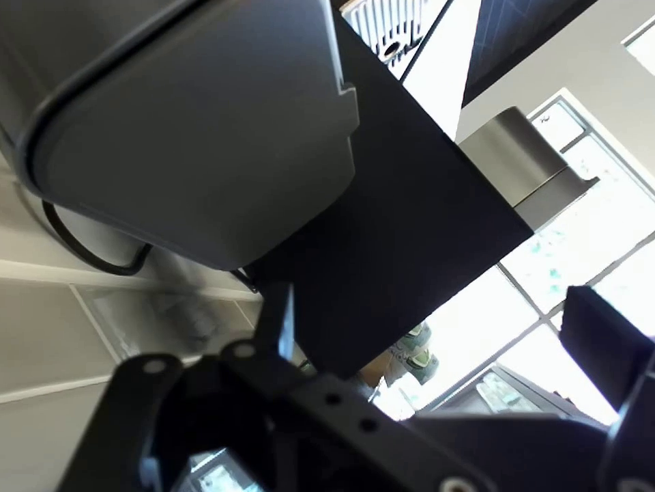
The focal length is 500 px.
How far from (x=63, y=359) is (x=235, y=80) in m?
0.30

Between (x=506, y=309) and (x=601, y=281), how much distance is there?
686mm

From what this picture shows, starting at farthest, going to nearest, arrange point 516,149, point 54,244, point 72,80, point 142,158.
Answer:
point 516,149
point 54,244
point 142,158
point 72,80

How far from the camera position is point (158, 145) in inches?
6.87

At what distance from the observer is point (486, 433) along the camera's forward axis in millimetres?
91

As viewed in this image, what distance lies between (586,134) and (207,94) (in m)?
4.16

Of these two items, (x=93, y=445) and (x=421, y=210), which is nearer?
(x=93, y=445)

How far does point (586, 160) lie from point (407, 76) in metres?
3.51

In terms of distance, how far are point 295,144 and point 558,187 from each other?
0.40 meters

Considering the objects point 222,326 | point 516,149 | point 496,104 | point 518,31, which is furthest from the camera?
point 496,104

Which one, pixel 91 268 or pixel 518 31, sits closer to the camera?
pixel 91 268

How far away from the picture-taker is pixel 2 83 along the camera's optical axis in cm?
14.8

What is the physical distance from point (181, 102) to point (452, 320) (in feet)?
12.70

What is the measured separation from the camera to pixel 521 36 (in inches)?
144.06

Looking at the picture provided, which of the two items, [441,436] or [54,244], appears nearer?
[441,436]

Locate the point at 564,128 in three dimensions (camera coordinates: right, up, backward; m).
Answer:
(1.806, 0.892, -3.806)

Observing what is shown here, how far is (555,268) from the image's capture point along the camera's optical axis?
3.70 m

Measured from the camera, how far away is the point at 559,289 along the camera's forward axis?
12.037ft

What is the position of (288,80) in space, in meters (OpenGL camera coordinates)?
(-0.015, 0.064, -0.193)

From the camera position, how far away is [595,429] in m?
0.09

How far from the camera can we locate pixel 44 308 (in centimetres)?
40.0

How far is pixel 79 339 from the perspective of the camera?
16.28 inches

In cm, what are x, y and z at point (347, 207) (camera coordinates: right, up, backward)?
(1.9, 3.6, -46.9)
